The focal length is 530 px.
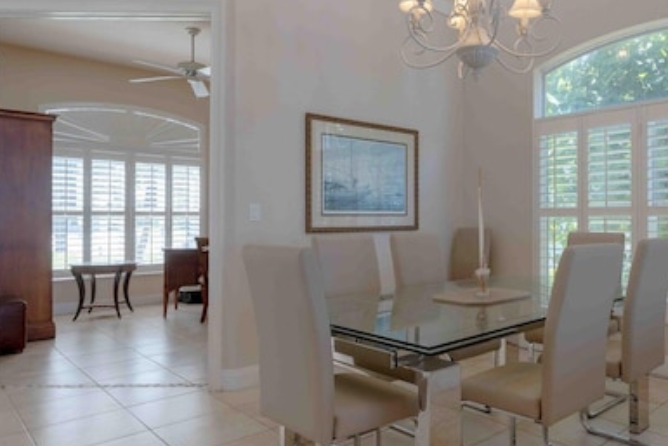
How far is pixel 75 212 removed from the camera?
667 centimetres

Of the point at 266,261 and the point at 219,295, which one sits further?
the point at 219,295

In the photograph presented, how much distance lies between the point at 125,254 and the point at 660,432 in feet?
20.5

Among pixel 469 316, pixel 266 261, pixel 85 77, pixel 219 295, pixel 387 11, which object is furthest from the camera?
pixel 85 77

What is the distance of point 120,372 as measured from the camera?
12.9ft

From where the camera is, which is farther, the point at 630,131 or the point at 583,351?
the point at 630,131

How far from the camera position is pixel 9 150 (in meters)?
4.81

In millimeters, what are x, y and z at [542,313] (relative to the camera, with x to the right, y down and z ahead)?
(869, 377, 2099)

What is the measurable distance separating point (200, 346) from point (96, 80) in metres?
3.71

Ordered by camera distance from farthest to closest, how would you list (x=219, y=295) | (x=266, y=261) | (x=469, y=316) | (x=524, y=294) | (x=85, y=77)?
(x=85, y=77) → (x=219, y=295) → (x=524, y=294) → (x=469, y=316) → (x=266, y=261)

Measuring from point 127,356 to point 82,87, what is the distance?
3.61 m

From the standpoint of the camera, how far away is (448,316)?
2.06m

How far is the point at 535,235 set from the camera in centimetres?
428

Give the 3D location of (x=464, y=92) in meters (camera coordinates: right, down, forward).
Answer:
(1.25, -1.23, 4.96)

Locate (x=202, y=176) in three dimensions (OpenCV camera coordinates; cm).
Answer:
(-179, -63, 750)

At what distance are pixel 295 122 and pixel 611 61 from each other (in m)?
2.46

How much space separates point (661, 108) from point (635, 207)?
2.28 feet

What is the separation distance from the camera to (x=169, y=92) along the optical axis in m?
7.12

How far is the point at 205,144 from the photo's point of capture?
745 centimetres

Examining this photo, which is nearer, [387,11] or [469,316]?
[469,316]

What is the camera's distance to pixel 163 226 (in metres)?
7.35

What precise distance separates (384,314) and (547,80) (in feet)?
10.5

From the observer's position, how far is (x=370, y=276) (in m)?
3.06
